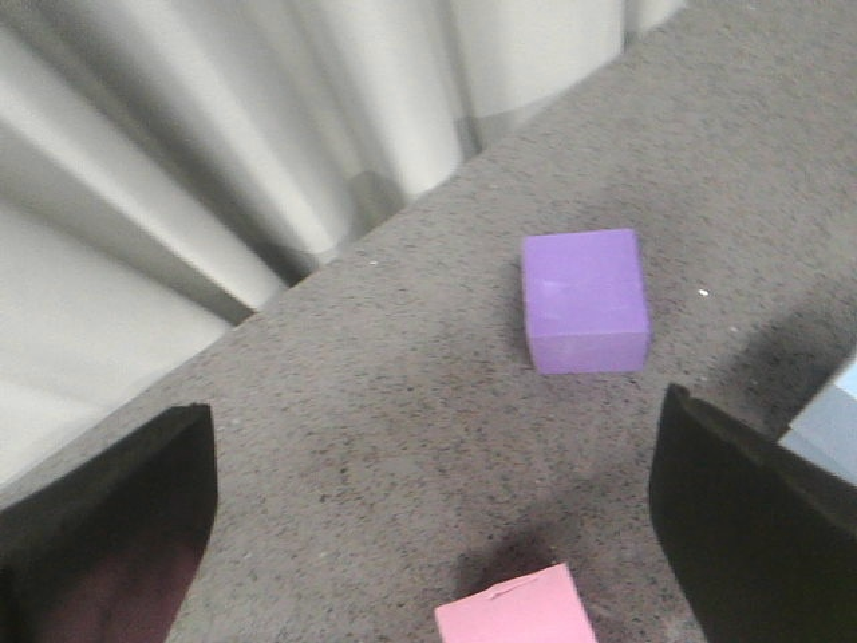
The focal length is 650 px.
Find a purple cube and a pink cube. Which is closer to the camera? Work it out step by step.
Purple cube: at (585, 299), depth ≈ 33.4 cm
Pink cube: at (516, 611), depth ≈ 27.6 cm
Depths: 27.6 < 33.4
Closer to the camera: pink cube
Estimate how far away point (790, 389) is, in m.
0.35
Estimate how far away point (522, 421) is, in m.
0.37
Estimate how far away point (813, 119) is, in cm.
42.2
